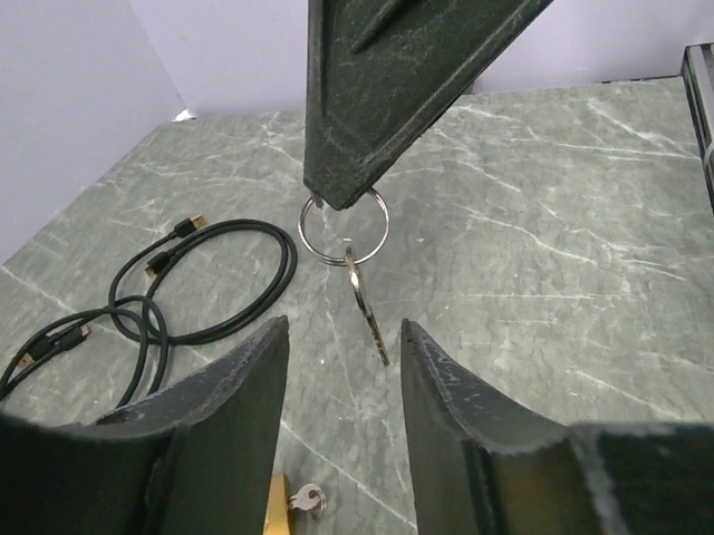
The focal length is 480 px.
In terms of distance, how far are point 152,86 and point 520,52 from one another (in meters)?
0.545

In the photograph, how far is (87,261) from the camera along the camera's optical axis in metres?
0.521

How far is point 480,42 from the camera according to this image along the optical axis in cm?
10.3

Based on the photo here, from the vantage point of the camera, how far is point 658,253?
0.329m

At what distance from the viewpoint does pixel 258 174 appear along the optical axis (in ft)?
1.847

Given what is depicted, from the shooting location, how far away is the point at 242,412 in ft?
0.289

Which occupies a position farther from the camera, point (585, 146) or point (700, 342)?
point (585, 146)

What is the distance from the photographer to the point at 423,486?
0.086 metres

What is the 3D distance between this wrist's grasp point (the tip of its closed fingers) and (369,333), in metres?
0.200

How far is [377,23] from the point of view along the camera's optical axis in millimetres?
105

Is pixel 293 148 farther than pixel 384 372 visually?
Yes

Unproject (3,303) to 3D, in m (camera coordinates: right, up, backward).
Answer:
(-0.370, -0.038, -0.505)

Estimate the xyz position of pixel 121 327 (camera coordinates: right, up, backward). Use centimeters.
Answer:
(-19.7, -5.0, -40.3)

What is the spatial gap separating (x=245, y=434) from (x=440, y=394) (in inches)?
1.46

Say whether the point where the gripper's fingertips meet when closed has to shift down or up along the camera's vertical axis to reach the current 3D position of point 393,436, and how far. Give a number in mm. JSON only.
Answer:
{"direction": "down", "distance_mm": 82}

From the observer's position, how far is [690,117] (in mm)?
429

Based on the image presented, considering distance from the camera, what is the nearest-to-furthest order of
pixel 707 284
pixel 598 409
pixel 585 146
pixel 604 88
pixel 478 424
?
pixel 478 424, pixel 598 409, pixel 707 284, pixel 585 146, pixel 604 88

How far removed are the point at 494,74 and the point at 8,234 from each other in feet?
2.039

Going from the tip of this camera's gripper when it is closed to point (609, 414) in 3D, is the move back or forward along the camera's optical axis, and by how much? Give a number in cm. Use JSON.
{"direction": "forward", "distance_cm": 11.0}

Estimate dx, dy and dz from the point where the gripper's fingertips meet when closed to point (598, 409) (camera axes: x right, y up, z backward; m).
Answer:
(0.138, -0.061, -0.114)

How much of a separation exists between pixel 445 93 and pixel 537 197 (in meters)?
0.327

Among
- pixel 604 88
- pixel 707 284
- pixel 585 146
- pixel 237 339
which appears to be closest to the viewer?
pixel 707 284

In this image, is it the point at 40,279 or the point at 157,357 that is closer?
the point at 157,357

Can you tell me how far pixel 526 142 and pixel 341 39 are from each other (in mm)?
405

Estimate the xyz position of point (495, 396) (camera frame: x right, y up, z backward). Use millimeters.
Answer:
(26, -24, -89)

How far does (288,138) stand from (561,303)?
41.1 centimetres

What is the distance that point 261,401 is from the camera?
0.103 m
